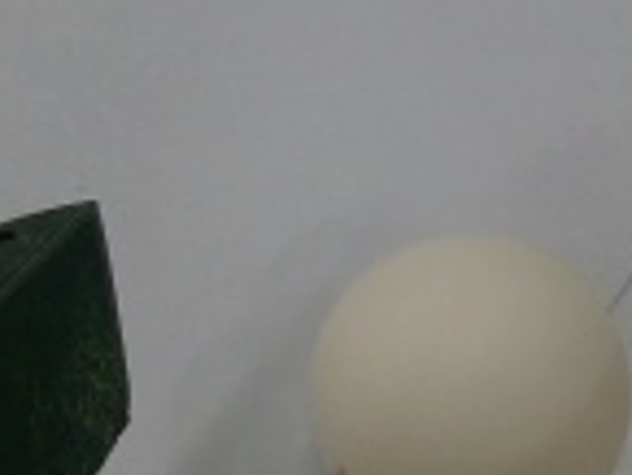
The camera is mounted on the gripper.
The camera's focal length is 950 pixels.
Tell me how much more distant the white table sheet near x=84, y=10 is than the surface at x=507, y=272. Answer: 2.2in.
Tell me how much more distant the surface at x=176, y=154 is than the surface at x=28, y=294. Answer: 2.7in.
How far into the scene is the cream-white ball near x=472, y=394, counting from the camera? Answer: 3.9in.
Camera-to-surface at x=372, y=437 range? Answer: 4.0in.
